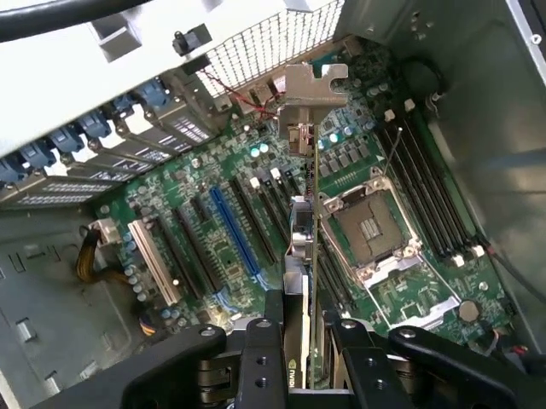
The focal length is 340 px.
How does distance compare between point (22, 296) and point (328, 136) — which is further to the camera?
point (328, 136)

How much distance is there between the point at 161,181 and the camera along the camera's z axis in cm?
32.4

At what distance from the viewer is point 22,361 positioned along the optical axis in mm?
196

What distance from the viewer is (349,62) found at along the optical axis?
31.2 centimetres

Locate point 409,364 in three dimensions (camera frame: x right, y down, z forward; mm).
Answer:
(40, 46, 97)

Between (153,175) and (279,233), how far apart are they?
134 mm

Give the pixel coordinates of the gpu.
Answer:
[313, 221]

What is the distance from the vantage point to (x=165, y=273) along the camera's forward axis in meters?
0.317

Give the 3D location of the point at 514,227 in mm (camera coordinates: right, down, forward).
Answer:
(189, 15, 259)

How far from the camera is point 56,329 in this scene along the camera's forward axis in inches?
9.02

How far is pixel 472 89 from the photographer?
230 mm

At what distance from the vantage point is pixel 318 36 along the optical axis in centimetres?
25.7

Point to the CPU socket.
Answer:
[368, 225]

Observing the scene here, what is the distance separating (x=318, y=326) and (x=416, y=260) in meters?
0.206

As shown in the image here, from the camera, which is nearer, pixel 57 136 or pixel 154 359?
pixel 154 359

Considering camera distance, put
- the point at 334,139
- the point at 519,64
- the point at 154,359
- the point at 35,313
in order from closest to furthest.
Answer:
the point at 154,359 < the point at 519,64 < the point at 35,313 < the point at 334,139

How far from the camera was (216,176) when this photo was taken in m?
0.321

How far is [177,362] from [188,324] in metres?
0.254

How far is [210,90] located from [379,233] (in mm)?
197
